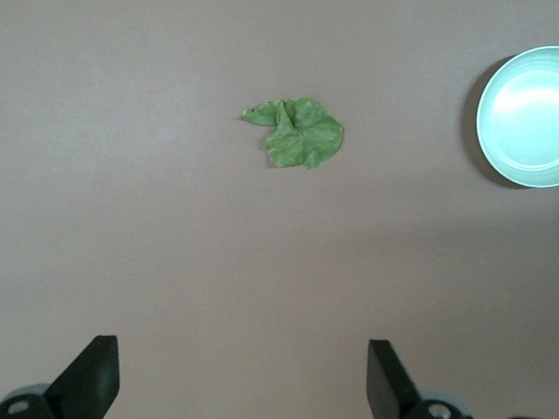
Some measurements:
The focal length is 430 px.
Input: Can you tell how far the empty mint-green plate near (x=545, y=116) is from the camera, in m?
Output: about 0.618 m
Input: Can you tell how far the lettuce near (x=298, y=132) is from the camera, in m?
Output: about 0.613 m
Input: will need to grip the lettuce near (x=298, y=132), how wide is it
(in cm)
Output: about 10.9 cm
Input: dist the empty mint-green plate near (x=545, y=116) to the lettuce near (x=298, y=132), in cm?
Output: about 36.5 cm
